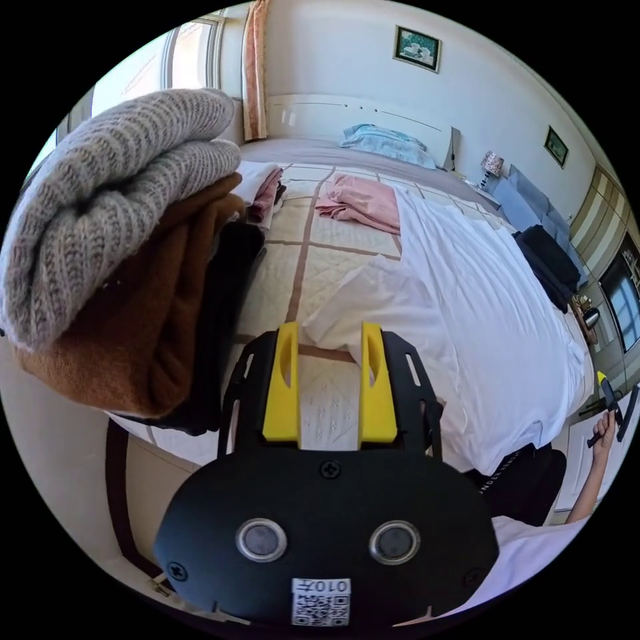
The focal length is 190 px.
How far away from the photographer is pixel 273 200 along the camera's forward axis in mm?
285

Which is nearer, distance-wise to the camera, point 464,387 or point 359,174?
point 464,387

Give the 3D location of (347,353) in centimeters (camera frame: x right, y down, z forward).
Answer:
(2.7, 2.8, 19.6)

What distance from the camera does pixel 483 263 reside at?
328mm

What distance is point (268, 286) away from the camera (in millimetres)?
236

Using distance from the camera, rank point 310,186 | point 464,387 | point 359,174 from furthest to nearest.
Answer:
point 359,174, point 310,186, point 464,387

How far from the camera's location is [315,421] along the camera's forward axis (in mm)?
165

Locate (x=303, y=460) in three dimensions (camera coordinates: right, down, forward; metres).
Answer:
(-0.006, 0.041, 0.049)

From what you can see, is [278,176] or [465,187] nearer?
[278,176]

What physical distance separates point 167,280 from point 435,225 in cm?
50.6

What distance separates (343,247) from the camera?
0.29 meters

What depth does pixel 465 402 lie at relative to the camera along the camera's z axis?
0.17 metres

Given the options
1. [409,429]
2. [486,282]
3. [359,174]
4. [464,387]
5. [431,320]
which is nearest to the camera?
[409,429]

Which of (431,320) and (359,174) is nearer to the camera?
(431,320)

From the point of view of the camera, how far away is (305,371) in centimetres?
18.4

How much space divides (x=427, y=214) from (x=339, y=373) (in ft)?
1.46

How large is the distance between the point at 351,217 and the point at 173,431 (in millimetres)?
432

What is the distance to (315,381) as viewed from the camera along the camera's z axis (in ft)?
0.59

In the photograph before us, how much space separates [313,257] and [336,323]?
0.13m

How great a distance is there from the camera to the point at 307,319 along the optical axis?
0.21 meters

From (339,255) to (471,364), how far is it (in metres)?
0.25

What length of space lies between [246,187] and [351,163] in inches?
29.04

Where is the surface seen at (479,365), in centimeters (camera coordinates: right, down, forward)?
(21.0, 5.1, 19.5)
